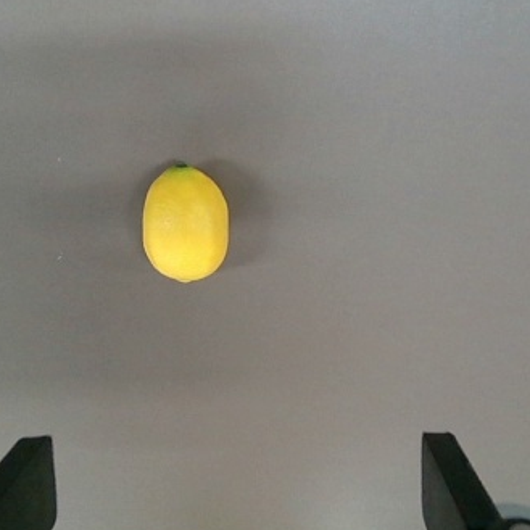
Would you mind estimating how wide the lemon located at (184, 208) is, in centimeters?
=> It measures about 5.9 cm.
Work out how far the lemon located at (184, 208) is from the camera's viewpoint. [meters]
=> Estimated at 0.432 m.
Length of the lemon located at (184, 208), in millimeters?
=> Around 84 mm, longest side.
